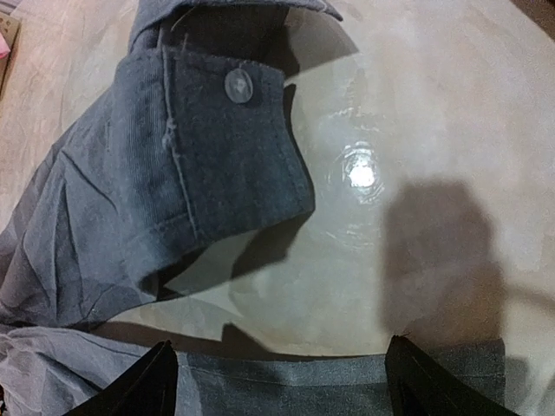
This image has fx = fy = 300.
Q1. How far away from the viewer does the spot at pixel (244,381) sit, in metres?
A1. 0.111 metres

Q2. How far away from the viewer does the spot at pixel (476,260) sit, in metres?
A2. 0.086 metres

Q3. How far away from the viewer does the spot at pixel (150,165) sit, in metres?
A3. 0.065 metres

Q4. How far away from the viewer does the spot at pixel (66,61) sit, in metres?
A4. 0.191 metres

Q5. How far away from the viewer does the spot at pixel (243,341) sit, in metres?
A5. 0.120 metres

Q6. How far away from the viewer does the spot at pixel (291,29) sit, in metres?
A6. 0.112 metres

